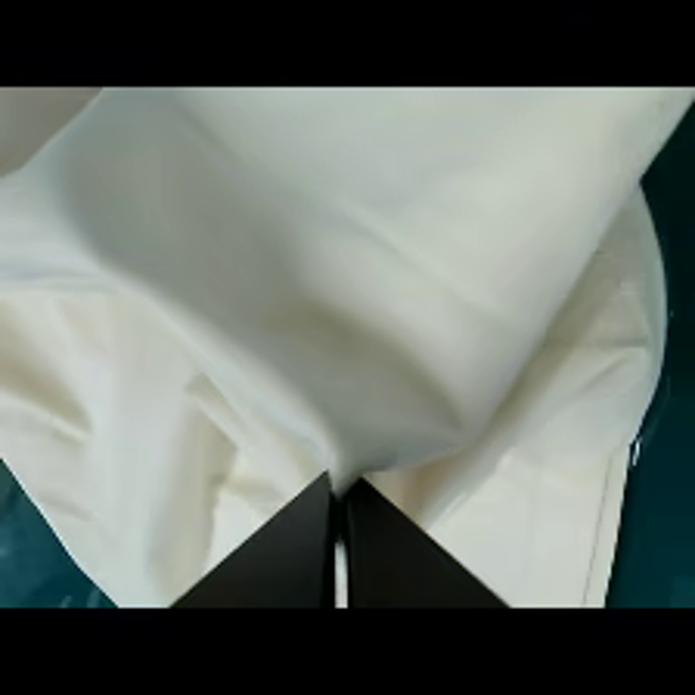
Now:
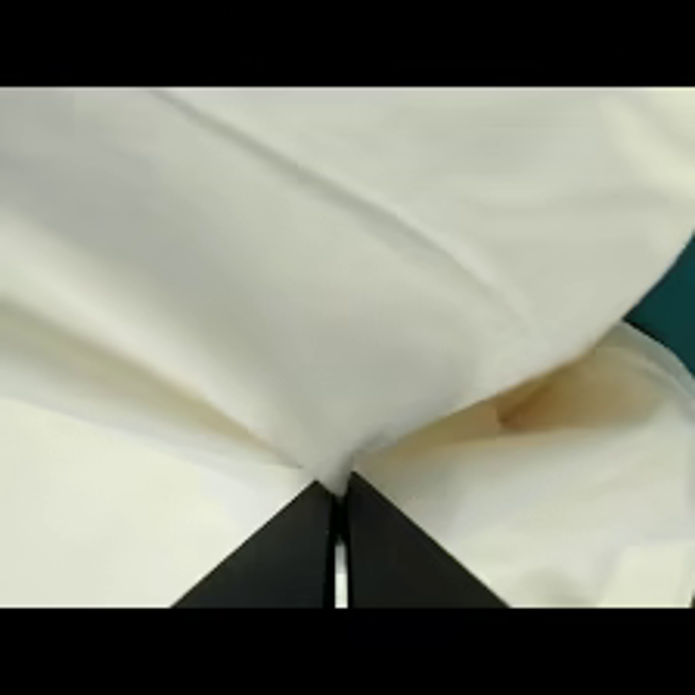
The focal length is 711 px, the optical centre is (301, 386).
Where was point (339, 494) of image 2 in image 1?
on the gripper
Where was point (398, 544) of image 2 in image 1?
on the gripper
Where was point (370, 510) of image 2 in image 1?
on the gripper
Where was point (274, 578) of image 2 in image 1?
on the gripper
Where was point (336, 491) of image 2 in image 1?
on the gripper
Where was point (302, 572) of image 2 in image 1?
on the gripper
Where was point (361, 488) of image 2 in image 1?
on the gripper
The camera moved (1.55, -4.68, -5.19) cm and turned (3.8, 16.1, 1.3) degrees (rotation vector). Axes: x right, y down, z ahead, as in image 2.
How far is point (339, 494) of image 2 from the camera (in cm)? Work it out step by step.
Match in image 1: it moves with the camera, so can't triangulate
Estimated depth ≈ 15.1 cm
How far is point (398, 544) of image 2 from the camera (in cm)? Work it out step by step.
Match in image 1: it moves with the camera, so can't triangulate
Estimated depth ≈ 12.7 cm
